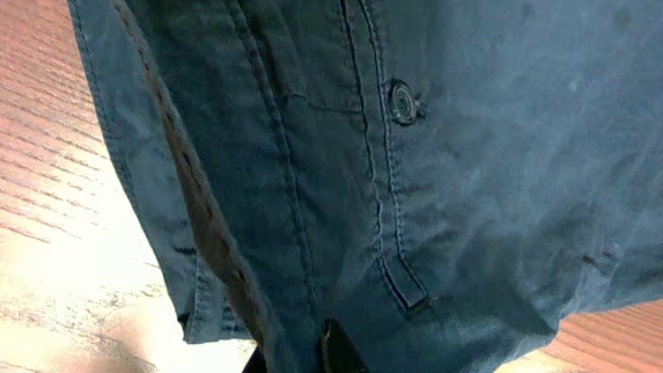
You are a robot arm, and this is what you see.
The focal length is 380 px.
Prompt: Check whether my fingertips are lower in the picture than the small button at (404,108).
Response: Yes

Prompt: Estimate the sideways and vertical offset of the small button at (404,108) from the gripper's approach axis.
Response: Right: 0.051 meters and up: 0.032 meters

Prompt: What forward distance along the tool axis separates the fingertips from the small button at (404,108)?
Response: 0.123 meters

